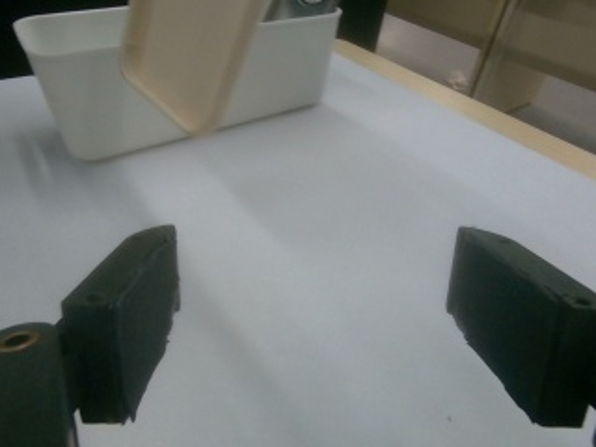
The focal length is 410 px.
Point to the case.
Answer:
(187, 56)

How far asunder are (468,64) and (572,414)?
242.6cm

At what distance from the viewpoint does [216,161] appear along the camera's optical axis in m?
0.350

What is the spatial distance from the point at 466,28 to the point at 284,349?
1813mm

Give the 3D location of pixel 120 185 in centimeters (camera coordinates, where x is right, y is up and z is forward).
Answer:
(-14.2, 3.0, 31.4)

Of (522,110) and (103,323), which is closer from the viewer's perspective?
(103,323)

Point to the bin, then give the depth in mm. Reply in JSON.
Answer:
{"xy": [107, 103], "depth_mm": 306}

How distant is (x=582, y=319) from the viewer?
0.068 m

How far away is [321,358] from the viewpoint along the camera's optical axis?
0.722 feet

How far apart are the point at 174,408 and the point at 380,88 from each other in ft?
1.371

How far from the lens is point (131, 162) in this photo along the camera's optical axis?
0.338m

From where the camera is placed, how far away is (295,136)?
38.9 cm

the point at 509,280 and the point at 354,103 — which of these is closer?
the point at 509,280

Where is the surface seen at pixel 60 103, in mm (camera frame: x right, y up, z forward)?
(-178, 90, 293)

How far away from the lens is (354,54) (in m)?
0.635

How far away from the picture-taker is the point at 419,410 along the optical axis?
0.668 ft

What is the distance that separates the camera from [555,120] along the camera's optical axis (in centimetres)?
202.5

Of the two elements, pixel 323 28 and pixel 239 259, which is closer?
pixel 239 259

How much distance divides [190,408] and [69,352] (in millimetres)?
149
